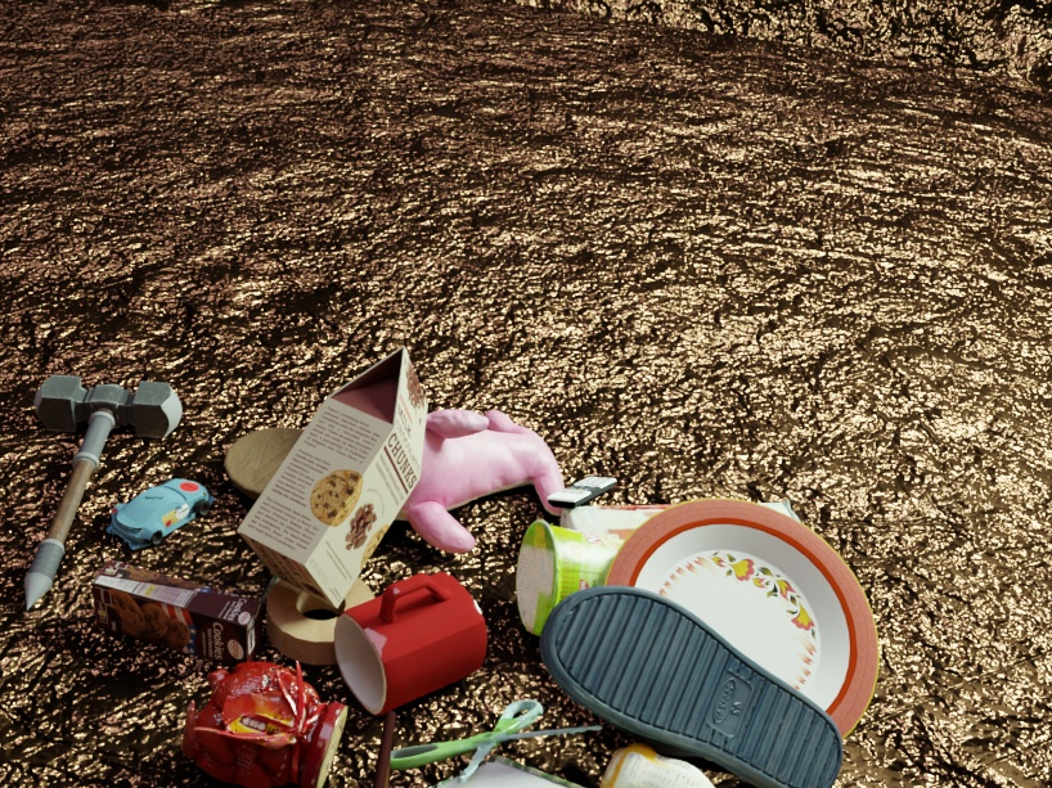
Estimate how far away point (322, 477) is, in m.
0.969
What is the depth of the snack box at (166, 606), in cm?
99.2
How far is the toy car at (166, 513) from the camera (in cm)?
112.9
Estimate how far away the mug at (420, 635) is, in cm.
94.3
